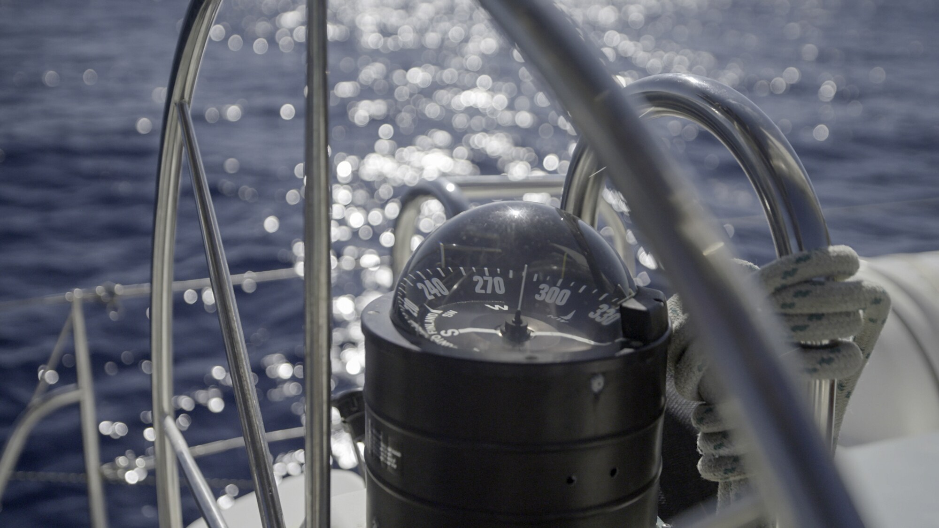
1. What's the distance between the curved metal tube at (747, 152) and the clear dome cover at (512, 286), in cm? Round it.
Best guess: 16 centimetres.
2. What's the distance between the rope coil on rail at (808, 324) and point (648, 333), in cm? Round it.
Best guess: 9 centimetres.
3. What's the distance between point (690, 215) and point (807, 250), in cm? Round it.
Best guess: 21 centimetres.
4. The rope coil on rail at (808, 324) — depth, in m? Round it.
Its depth is about 0.78 metres.
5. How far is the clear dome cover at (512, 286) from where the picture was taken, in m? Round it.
That's 0.83 metres.
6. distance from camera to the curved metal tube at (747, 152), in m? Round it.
It's 0.80 metres away.
